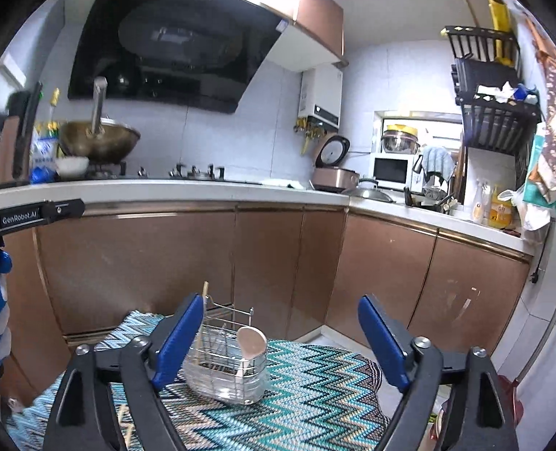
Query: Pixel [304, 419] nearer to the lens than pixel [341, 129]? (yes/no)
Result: Yes.
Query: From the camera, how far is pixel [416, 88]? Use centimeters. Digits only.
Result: 114.6
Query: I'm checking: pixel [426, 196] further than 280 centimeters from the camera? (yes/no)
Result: No.
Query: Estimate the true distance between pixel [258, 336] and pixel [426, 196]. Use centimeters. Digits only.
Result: 131.1
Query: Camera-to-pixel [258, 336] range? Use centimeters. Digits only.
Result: 28.7
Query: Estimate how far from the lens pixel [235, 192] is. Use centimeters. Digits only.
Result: 61.3
